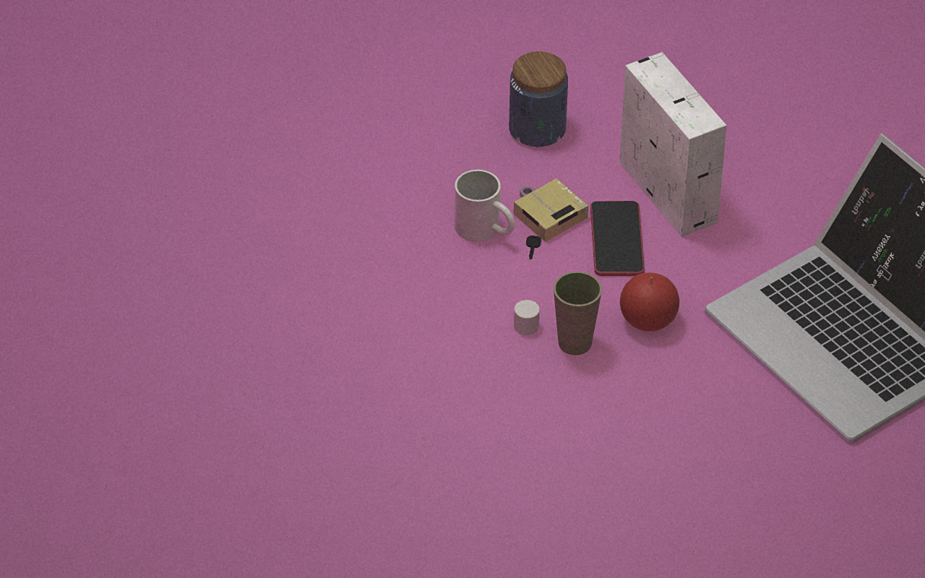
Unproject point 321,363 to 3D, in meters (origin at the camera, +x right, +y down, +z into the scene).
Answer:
(-0.195, 0.103, 4.450)

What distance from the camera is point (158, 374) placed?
443.3cm

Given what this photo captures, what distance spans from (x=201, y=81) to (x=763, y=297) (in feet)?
3.06

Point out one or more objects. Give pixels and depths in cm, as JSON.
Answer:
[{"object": "box", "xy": [672, 144], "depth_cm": 454.5}, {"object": "cup", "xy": [576, 311], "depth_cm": 438.9}]

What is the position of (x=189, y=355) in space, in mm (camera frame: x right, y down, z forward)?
(-377, 91, 4459)

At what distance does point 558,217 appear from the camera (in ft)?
15.14

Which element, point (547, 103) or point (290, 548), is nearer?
point (290, 548)

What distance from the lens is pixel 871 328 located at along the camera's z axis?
4.49 meters

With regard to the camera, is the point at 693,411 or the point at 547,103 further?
the point at 547,103

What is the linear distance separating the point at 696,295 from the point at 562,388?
263 mm

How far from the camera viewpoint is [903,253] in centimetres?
450.2

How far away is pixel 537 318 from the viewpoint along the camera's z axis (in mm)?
4477

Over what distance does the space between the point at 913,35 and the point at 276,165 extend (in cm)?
100.6

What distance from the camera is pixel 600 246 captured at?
15.096ft

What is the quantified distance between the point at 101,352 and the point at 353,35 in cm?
74.2

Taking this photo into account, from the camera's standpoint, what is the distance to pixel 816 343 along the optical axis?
14.660ft

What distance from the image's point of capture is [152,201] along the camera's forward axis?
4668 millimetres

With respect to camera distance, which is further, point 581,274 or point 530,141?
point 530,141
